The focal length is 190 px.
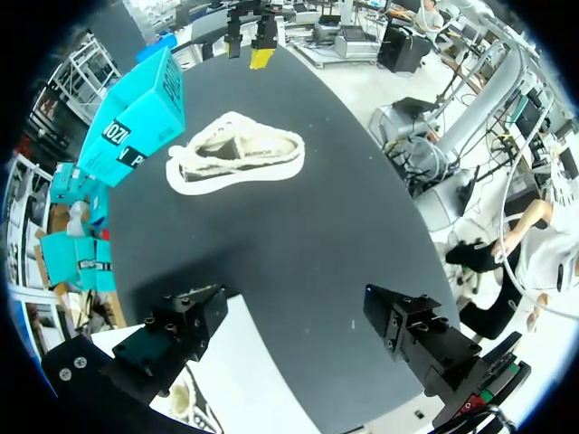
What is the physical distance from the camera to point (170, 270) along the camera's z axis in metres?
0.30

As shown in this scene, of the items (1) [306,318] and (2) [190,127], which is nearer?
(1) [306,318]

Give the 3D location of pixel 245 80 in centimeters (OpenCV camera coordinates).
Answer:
(-13.9, -39.4, 40.9)

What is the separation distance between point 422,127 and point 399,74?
1303 millimetres

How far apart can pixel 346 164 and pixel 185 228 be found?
1.057ft

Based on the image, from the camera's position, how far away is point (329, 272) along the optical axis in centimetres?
28.9

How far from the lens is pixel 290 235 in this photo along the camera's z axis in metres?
0.30

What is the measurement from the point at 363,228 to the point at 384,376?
284 millimetres

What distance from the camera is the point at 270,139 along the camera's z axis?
310 millimetres

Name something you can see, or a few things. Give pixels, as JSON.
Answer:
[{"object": "shoe", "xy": [236, 154]}]

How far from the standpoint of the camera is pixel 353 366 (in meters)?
0.25

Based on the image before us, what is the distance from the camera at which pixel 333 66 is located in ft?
4.69

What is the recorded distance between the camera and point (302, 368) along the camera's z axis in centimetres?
25.0

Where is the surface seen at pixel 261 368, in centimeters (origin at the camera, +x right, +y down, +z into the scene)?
(-5.7, 24.4, 24.9)

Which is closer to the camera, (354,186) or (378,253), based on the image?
(378,253)

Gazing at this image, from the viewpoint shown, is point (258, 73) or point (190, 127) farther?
point (258, 73)

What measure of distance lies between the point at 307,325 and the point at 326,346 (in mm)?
50

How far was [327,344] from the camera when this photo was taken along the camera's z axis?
0.26m
